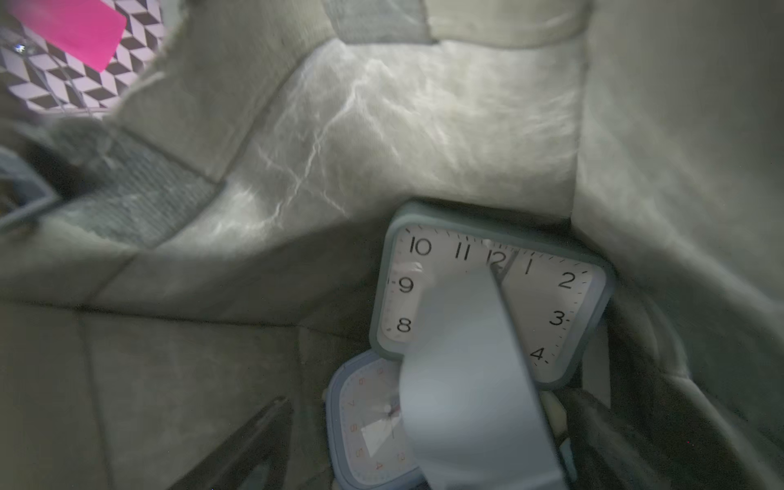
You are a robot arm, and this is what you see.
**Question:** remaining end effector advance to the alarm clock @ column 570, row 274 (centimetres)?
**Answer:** Approx. 2.8cm

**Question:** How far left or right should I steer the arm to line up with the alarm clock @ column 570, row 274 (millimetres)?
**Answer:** Right 63mm

